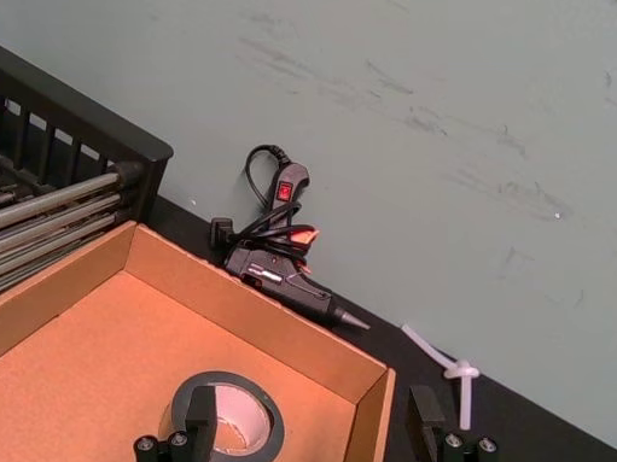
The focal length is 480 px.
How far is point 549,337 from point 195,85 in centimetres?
35.6

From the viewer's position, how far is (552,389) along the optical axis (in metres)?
0.403

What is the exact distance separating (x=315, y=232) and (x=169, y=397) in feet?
0.570

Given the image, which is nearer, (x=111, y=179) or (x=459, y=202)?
(x=111, y=179)

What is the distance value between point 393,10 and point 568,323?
27.4 cm

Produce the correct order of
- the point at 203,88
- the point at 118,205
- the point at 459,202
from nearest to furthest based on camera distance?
the point at 118,205 < the point at 459,202 < the point at 203,88

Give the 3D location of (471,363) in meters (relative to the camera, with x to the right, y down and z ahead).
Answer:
(0.143, 0.117, 0.414)

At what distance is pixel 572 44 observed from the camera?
313 millimetres

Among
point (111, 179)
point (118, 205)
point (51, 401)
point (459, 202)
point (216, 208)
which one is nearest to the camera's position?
point (51, 401)

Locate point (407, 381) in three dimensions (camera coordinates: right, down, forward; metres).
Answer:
(0.076, 0.117, 0.363)

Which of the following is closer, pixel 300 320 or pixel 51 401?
pixel 51 401

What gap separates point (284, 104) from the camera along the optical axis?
37.8 centimetres

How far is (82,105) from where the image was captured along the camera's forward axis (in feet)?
1.049

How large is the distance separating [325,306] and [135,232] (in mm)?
149

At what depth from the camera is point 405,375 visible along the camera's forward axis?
14.52 inches

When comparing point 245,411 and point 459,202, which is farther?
point 459,202

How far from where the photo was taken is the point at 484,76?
333 millimetres

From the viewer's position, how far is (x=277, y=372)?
31.1 cm

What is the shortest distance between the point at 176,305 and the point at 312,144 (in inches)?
6.45

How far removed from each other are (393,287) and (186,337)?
0.185m

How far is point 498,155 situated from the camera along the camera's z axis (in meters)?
0.348

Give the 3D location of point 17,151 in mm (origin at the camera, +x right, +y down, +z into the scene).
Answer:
(-208, -57, 336)

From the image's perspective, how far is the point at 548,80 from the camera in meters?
0.324
